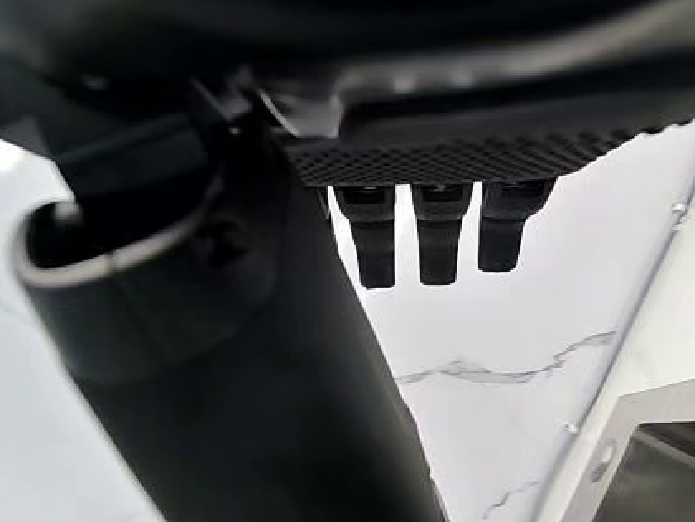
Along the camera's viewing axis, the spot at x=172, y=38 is 5.0 centimetres out.
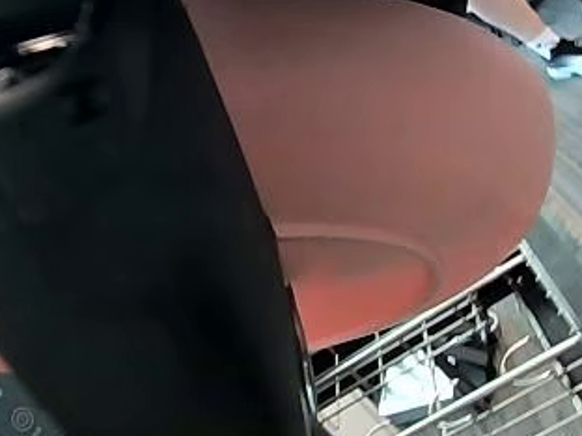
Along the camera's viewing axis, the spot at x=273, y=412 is 7.9 centimetres out.
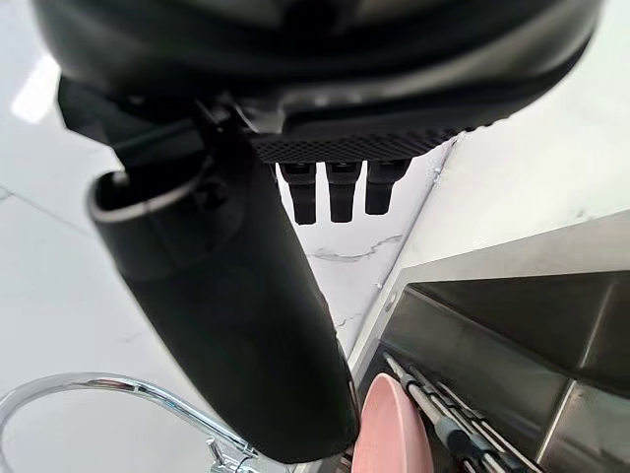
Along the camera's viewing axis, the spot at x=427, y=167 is 52.8 centimetres out.
